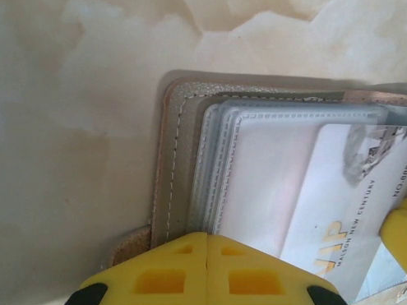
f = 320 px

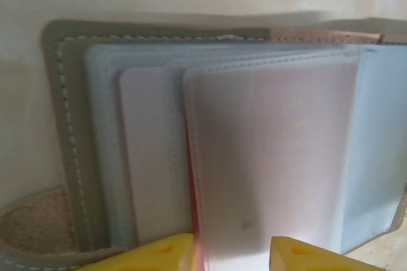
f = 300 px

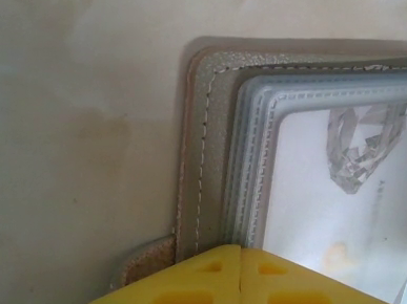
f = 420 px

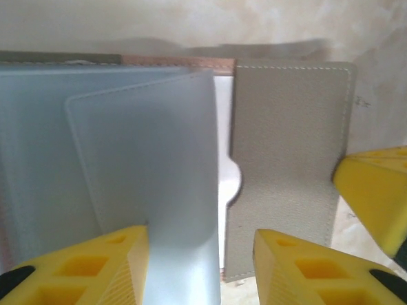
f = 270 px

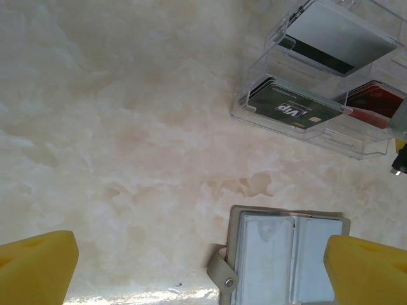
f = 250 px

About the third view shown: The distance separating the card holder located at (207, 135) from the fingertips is 1.3 inches.
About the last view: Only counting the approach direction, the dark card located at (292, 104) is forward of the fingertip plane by 6.9 inches.
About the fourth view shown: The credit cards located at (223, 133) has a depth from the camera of 4.4 inches.
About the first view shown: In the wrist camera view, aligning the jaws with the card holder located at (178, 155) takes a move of 0.3 inches to the left and 1.2 inches up.
